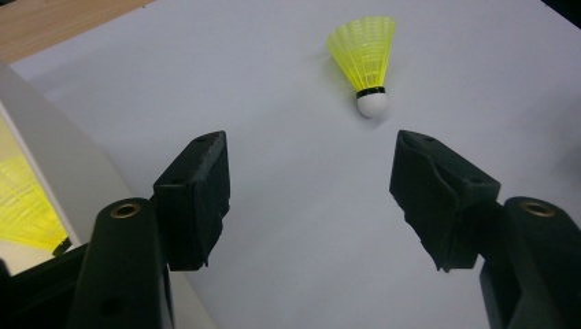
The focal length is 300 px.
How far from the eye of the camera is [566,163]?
29.2 centimetres

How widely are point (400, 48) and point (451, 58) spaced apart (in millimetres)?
59

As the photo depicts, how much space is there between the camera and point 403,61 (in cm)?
32.3

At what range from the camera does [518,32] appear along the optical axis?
359 millimetres

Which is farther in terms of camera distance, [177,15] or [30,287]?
[177,15]

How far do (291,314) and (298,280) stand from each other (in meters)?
0.025

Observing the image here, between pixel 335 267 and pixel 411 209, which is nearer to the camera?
pixel 411 209

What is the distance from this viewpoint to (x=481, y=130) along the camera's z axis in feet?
0.975

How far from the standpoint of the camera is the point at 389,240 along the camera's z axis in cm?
24.7

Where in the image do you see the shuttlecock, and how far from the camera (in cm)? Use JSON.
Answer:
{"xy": [366, 62], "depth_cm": 26.5}

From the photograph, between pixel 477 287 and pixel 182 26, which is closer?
pixel 477 287

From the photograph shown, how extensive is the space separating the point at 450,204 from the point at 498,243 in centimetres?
1.3

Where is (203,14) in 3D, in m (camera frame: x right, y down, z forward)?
(-0.094, -0.164, 0.323)

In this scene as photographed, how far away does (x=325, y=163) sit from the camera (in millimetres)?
268

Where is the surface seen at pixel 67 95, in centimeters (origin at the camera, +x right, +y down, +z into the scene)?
(-20.5, -6.4, 27.2)

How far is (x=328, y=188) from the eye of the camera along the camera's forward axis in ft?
0.852

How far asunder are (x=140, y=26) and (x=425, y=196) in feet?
1.097

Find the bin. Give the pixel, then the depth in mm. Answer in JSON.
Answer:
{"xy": [60, 158], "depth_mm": 122}

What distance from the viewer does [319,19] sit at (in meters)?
0.335
